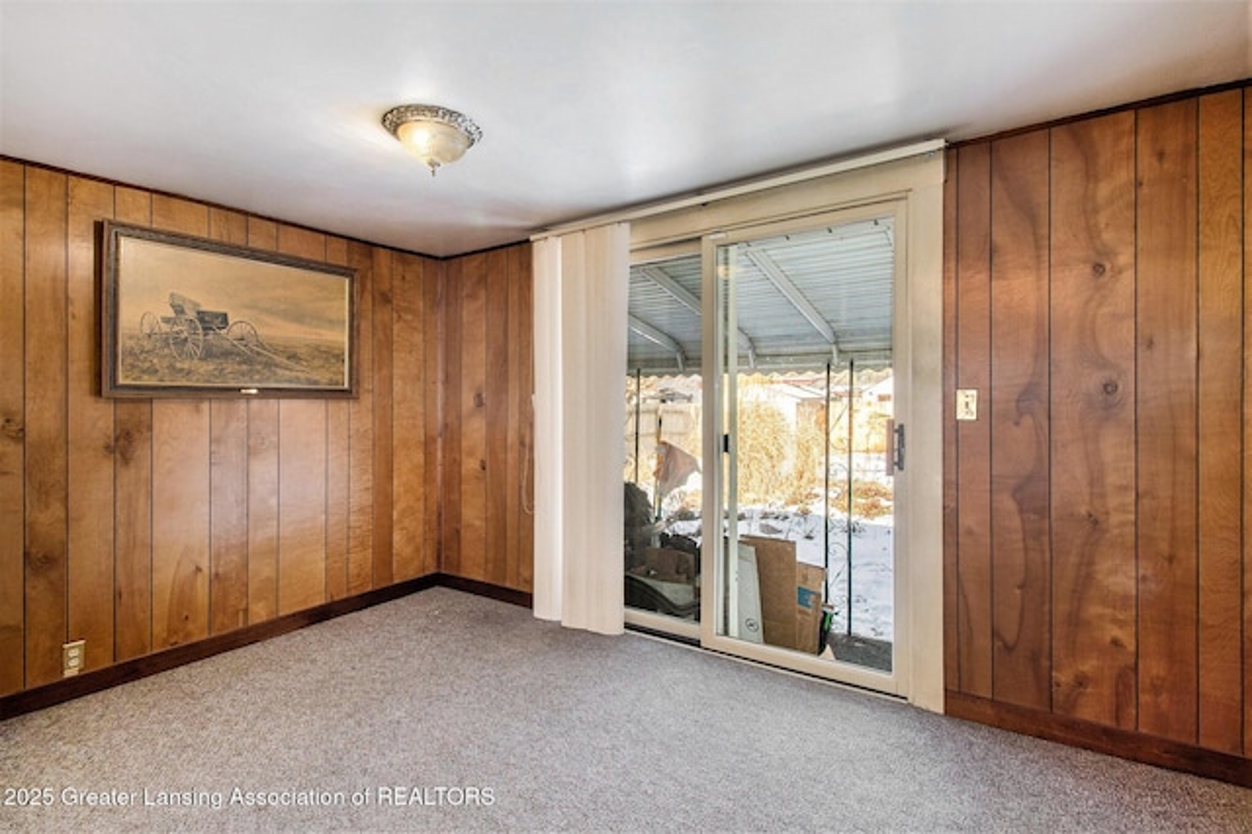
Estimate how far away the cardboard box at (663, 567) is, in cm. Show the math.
Endpoints: (639, 561), (698, 574)
Real size ≈ 34.4 cm
Size in pixels = √((698 - 639)² + (574 - 561)²) = 60 px
Focal length ≈ 590 px
Distance = focal length × real size / size in pixels = 590 × 34.4 / 60 = 338.3 cm
